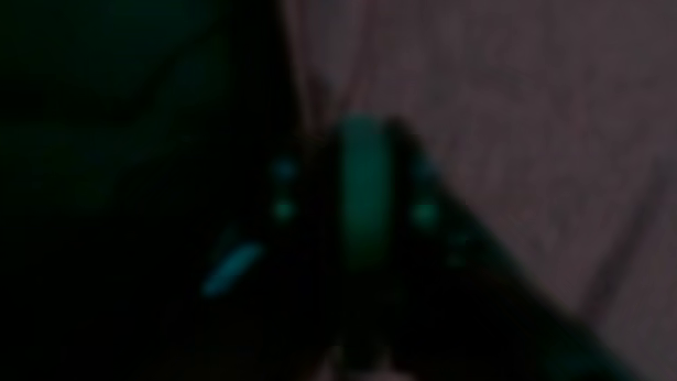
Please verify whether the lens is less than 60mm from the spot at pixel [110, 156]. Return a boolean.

false

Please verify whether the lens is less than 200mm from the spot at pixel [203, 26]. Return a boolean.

true

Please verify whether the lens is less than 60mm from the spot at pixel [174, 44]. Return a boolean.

false

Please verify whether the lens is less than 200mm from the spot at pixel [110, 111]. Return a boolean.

true

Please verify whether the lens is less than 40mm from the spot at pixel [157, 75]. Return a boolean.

false

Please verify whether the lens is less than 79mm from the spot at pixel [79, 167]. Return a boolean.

false

